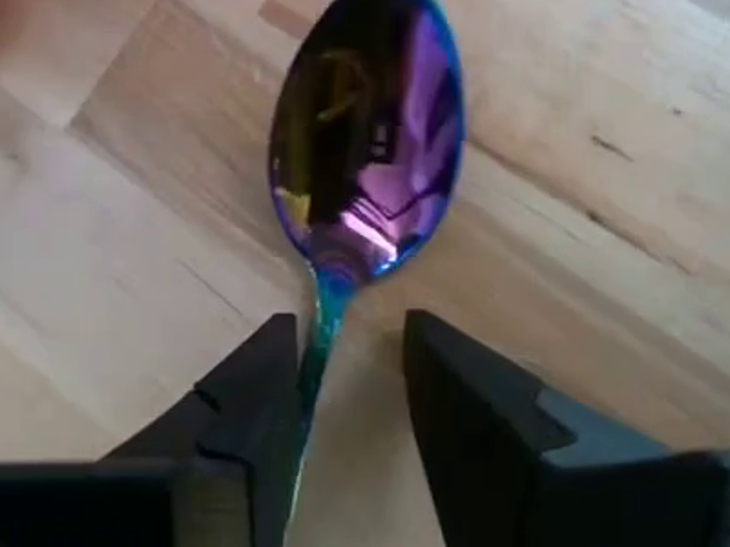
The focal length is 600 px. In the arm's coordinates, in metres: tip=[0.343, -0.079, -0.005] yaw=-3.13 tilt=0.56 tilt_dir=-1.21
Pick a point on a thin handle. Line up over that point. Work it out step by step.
Thin handle: at (320, 336)
Going straight down, the gripper lands at: (359, 337)
Error right in the picture ≈ -0.007 m
Error up in the picture ≈ 0.000 m
Picture right, in the arm's axes = (cos(yaw), sin(yaw)) = (cos(-3.13), sin(-3.13)) = (-1.000, -0.012)
Picture up, in the arm's axes = (-sin(yaw), cos(yaw)) = (0.012, -1.000)
Move = error right × picture right + error up × picture up = -0.007 × (-1.000, -0.012) + 0.000 × (0.012, -1.000) = (0.007, 0.000) m
Target = tip + move = (0.343, -0.079) + (0.007, 0.000) = (0.350, -0.079) m
Length of the move = √(0.007² + 0.000²) = 0.007 m
Lined up already (within 0.02 m)? 0.007 < 0.02, so yes
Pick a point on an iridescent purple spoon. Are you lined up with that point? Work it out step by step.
Iridescent purple spoon: at (367, 124)
Going straight down, the gripper lands at: (359, 337)
Error right in the picture ≈ 0.004 m
Error up in the picture ≈ 0.036 m
Picture right, in the arm's axes = (cos(yaw), sin(yaw)) = (cos(-3.13), sin(-3.13)) = (-1.000, -0.012)
Picture up, in the arm's axes = (-sin(yaw), cos(yaw)) = (0.012, -1.000)
Move = error right × picture right + error up × picture up = 0.004 × (-1.000, -0.012) + 0.036 × (0.012, -1.000) = (-0.004, -0.036) m
Target = tip + move = (0.343, -0.079) + (-0.004, -0.036) = (0.339, -0.115) m
Length of the move = √((-0.004)² + (-0.036)²) = 0.036 m
Lined up (within 0.02 m)? 0.036 ≥ 0.02, so no
